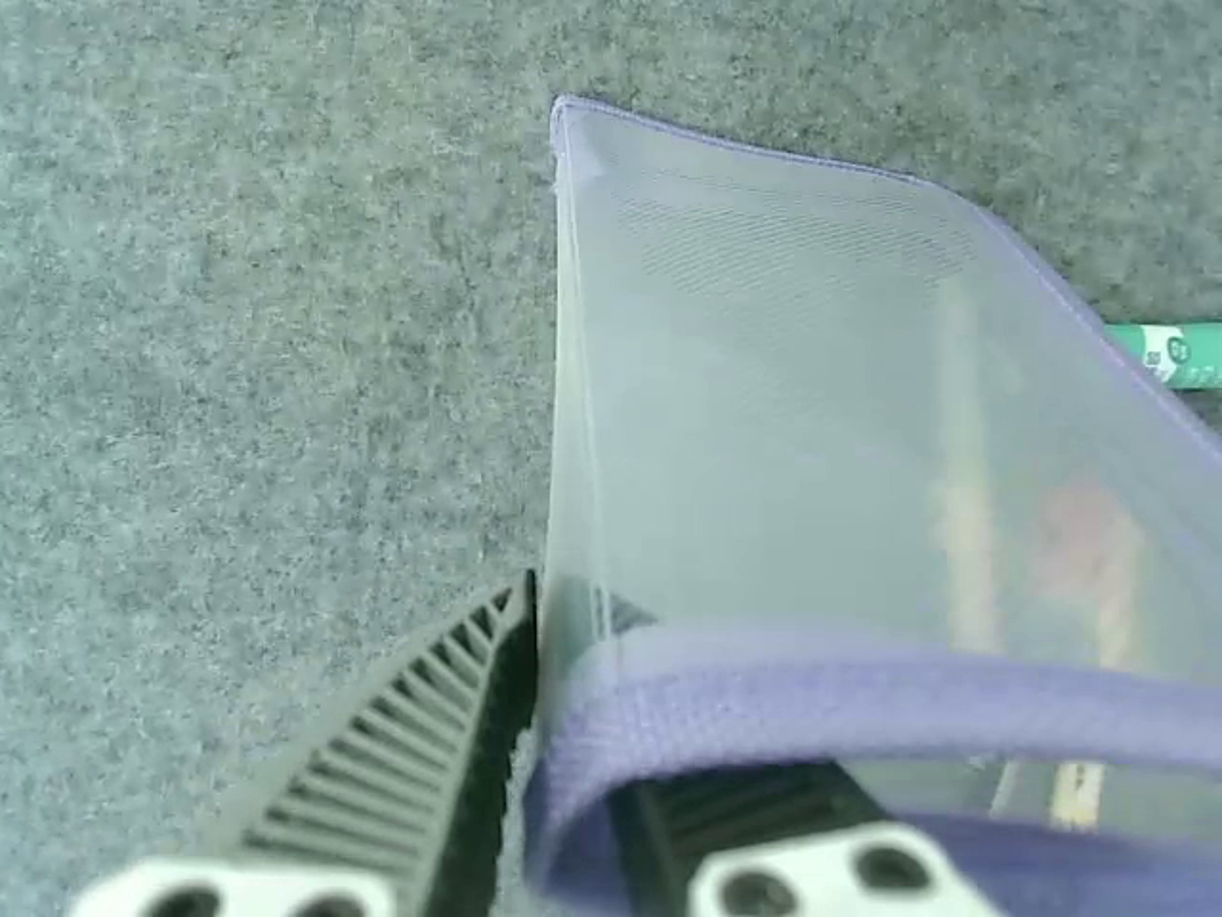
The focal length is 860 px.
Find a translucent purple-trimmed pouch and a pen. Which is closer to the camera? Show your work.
Translucent purple-trimmed pouch: at (804, 421), depth ≈ 22.3 cm
Pen: at (1169, 352), depth ≈ 24.6 cm
Comparison: 22.3 < 24.6
Answer: translucent purple-trimmed pouch
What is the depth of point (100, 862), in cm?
25.4
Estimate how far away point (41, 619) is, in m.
0.25
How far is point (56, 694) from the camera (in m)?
0.25
